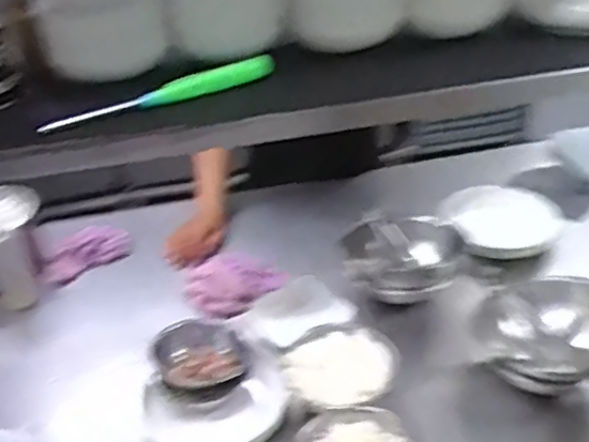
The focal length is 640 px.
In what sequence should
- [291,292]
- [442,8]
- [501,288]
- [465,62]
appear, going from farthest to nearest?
[291,292], [501,288], [465,62], [442,8]

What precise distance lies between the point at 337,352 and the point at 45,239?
72.3 centimetres

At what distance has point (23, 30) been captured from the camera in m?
0.782

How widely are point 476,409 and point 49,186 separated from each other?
912 millimetres

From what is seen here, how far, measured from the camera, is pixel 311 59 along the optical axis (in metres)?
0.882

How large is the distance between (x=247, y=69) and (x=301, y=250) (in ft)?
2.201

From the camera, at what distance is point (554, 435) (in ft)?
3.182

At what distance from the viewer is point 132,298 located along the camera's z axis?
138.6 cm

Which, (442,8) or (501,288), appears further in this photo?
(501,288)

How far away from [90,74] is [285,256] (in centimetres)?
65.0

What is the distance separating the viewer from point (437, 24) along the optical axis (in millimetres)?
889

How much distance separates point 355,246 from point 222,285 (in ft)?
0.886

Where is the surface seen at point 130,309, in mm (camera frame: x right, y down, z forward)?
(-352, 191, 1391)

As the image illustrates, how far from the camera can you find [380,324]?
1137 millimetres

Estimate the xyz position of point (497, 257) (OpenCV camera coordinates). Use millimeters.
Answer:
(381, 68, 1199)

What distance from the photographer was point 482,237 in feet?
4.612

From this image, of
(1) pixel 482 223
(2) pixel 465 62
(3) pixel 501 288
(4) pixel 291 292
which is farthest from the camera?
(1) pixel 482 223

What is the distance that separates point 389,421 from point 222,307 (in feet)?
1.434

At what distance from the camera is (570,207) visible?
1403 mm

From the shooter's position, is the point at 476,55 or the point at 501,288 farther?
the point at 501,288

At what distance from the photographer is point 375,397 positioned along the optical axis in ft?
3.098

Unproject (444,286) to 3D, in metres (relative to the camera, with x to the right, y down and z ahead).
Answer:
(0.265, 0.115, 1.125)

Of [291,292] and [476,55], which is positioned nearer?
[476,55]
